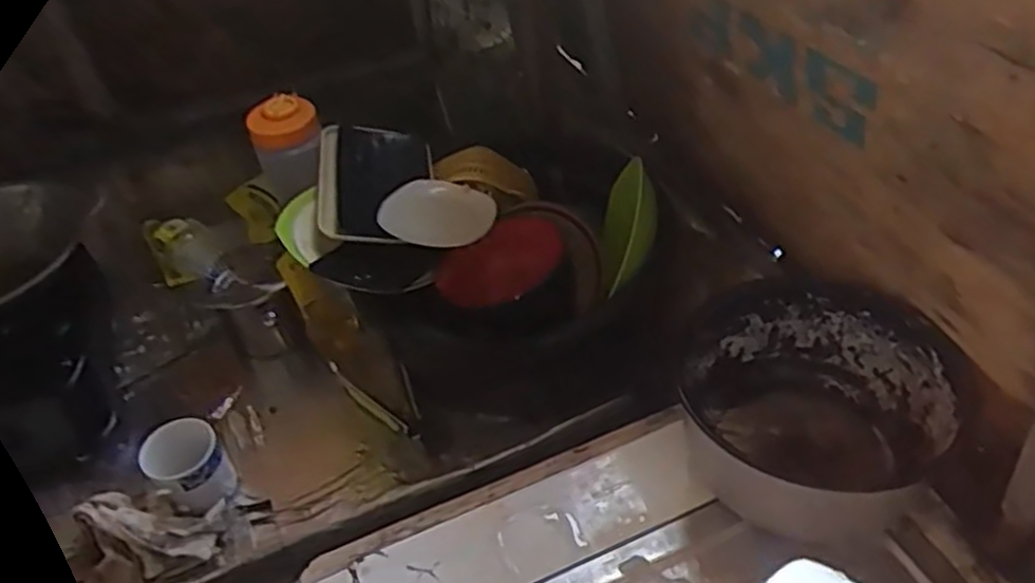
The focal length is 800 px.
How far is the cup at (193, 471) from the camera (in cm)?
95.5
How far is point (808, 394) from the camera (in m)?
0.663
